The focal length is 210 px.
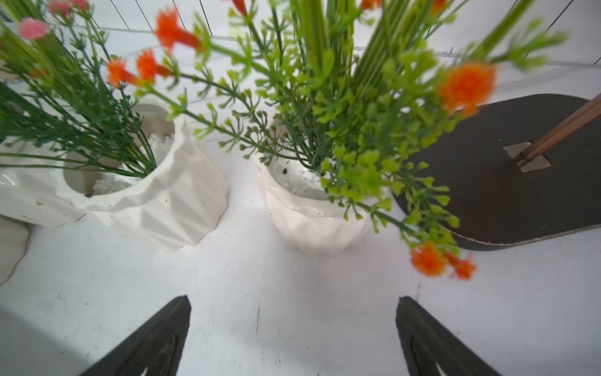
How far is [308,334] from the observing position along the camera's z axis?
0.477 feet

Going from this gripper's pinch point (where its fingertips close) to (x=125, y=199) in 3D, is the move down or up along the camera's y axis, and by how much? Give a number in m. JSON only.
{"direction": "up", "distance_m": 0.044}

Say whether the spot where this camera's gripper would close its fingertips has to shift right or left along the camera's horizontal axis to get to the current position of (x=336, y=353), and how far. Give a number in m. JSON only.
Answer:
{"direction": "right", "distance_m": 0.028}

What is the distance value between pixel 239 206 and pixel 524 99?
292 mm

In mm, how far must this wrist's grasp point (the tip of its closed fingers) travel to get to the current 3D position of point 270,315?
70

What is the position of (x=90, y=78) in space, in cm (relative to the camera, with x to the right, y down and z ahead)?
(-11.1, -5.6, 11.6)

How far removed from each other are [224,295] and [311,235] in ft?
0.28

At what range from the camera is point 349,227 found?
0.12 m

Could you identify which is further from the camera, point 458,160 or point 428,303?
point 458,160

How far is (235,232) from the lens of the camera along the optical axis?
18.6 cm

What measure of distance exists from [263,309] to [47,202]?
0.20 m

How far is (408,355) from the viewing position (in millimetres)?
88

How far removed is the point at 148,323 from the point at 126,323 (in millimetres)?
124

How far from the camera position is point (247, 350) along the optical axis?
144 mm

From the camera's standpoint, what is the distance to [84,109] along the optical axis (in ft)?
0.36

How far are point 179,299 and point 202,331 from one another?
0.280 ft

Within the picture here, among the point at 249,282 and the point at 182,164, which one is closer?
the point at 182,164

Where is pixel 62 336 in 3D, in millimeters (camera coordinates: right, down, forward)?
(-172, 104, 157)

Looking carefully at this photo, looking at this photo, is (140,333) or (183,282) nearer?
(140,333)

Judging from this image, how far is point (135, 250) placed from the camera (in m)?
0.18

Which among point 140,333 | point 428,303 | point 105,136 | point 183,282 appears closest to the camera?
point 140,333

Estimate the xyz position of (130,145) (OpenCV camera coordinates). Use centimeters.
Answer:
(-10.4, -2.5, 13.5)

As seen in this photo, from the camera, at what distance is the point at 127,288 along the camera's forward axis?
0.17 metres

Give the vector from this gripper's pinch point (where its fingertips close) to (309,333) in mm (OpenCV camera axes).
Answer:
(11, 44, 50)

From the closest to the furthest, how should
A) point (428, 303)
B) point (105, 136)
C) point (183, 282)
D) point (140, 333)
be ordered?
point (140, 333) → point (105, 136) → point (428, 303) → point (183, 282)

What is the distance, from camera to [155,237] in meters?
0.15

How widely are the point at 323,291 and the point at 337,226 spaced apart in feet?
0.21
